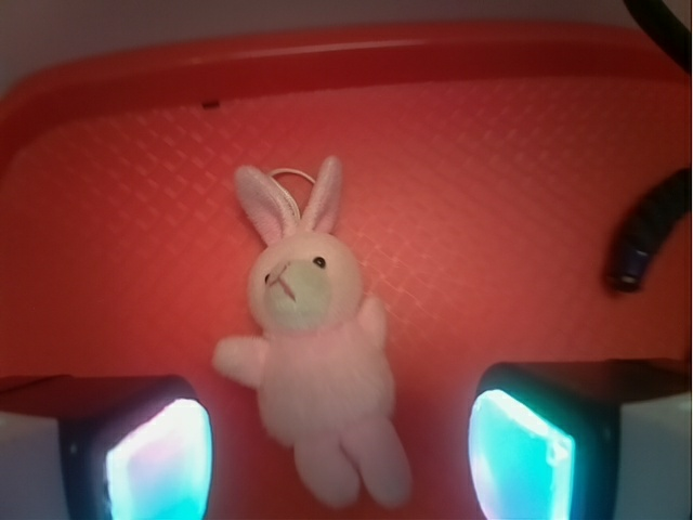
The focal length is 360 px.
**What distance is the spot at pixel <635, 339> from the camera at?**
~5.3in

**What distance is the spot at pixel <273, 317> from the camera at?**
~4.1in

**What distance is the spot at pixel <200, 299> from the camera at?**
~5.2in

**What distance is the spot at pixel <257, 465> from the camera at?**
~4.8in

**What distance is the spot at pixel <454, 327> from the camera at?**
~5.3in

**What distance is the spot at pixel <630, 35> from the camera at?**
~6.0in

